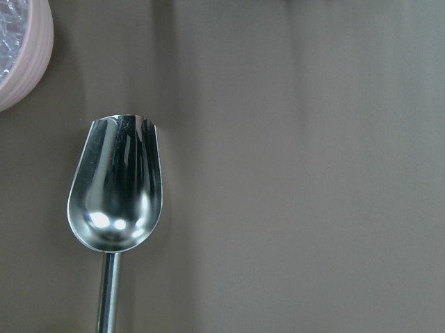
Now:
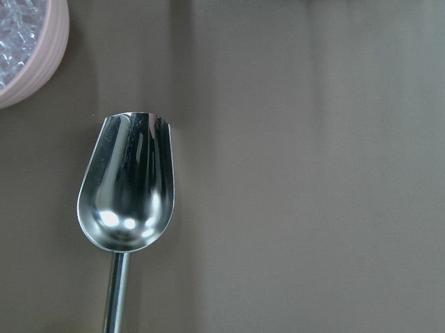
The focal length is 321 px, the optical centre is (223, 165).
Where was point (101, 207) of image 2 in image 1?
[91, 209]
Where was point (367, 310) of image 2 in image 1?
[357, 302]
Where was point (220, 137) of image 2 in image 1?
[207, 136]
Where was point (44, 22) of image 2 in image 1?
[27, 29]
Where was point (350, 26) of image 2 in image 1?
[330, 23]
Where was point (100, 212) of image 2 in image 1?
[90, 214]
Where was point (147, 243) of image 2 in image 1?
[137, 243]
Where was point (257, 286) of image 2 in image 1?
[248, 282]
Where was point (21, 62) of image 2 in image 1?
[7, 70]
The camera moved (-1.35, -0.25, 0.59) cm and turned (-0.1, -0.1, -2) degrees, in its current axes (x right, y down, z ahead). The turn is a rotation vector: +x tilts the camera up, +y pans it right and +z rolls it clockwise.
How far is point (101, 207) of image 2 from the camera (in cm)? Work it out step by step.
Match in image 1: (91, 209)
Lens distortion: small
Without the rotation = (91, 209) rotated by (0.1, 0.1, 2) degrees = (90, 204)
Shift in x = 90 − 101 = -11 px
Pixels from centre = 90 − 223 = -133 px
Depth = (focal length × move right − pixels from centre × move ahead) ÷ shift = (321 × (-1.35) − (-133) × 0.59) ÷ (-11) = (-433.35 − (-78.47)) ÷ (-11) = -354.88 ÷ (-11) = 32.3 cm
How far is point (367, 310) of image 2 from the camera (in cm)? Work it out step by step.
Match in image 1: (357, 302)
Lens distortion: small
Without the rotation = (357, 302) rotated by (0.1, 0.1, 2) degrees = (353, 306)
Shift in x = 353 − 367 = -14 px
Pixels from centre = 353 − 223 = 130 px
Depth = (focal length × move right − pixels from centre × move ahead) ÷ shift = (321 × (-1.35) − 130 × 0.59) ÷ (-14) = (-433.35 − 76.7) ÷ (-14) = -510.05 ÷ (-14) = 36.4 cm
